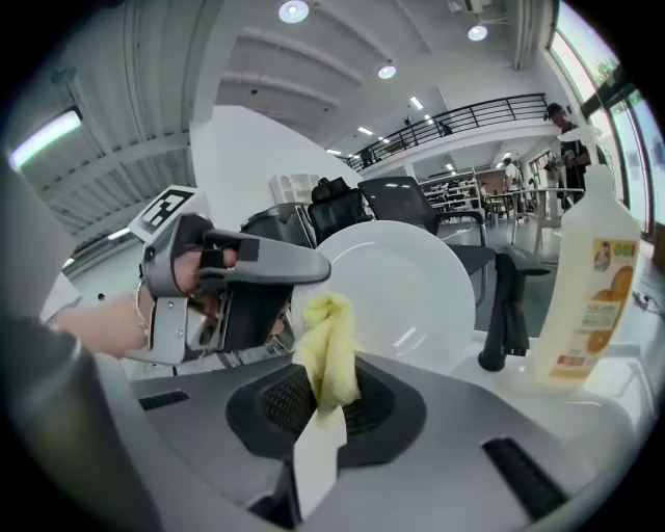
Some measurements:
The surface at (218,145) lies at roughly 1281 mm from the camera.
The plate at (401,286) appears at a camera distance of 137 mm.
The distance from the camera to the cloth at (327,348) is 83 mm.
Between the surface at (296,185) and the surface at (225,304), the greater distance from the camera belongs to the surface at (296,185).
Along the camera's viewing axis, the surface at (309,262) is 129 mm out.
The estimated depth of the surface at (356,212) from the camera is 1262 mm.
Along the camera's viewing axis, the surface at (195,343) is 89 mm out.
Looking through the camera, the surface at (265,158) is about 2151 mm away.
